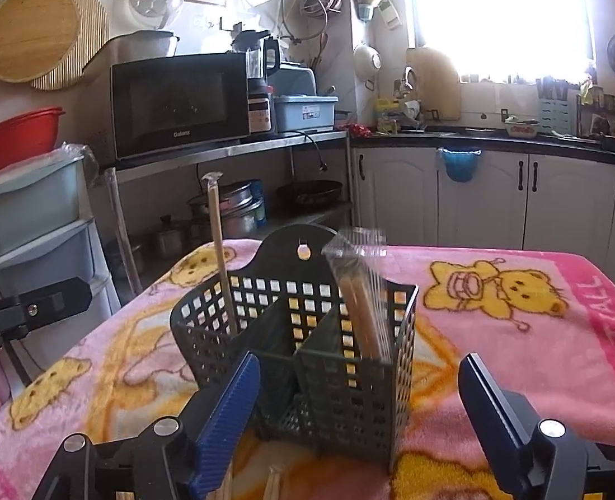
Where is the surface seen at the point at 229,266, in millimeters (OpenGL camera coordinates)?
(-152, -31, -654)

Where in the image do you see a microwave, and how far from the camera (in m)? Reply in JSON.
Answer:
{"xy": [178, 106], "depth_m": 0.826}

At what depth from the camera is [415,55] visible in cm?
177.1

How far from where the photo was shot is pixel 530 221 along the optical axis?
1.253 metres

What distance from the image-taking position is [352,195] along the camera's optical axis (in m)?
1.697

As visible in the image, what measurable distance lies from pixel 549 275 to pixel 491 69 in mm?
1760

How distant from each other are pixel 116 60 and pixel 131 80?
10.2cm

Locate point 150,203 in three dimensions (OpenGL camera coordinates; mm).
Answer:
(-615, 185, -1232)

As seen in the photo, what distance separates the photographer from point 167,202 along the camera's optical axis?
1.289 metres

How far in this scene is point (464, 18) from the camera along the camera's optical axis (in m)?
1.613

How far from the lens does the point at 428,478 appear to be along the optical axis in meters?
0.197

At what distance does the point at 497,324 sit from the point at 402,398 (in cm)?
21.2

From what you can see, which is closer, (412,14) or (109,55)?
(109,55)

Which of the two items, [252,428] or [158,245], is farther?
[158,245]

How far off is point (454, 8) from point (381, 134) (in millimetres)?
1114

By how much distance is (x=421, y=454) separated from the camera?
21.9cm

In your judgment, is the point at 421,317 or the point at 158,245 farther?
the point at 158,245

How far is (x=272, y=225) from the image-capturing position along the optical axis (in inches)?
54.98
